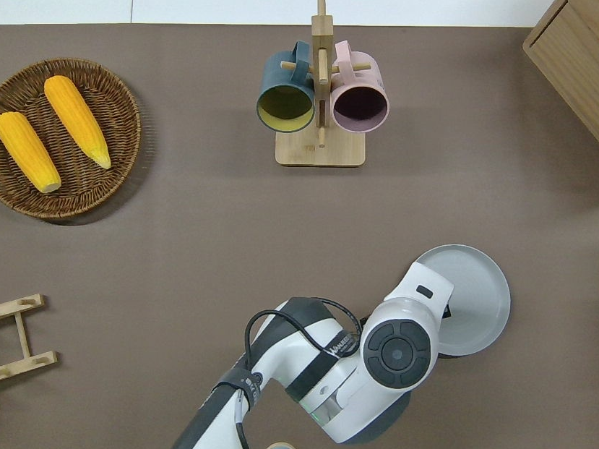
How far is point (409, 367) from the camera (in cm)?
50.3
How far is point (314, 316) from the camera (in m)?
0.57
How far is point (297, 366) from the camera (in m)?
0.55
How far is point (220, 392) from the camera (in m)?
0.48
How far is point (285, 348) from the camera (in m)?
0.55
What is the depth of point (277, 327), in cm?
55.4
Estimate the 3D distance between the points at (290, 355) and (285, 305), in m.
0.06
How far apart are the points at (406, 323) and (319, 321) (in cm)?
10.9
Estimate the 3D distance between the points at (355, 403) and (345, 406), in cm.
1.6
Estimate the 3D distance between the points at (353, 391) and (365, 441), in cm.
7.0
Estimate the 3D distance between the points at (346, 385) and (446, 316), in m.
0.26
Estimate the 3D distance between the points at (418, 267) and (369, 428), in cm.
21.4
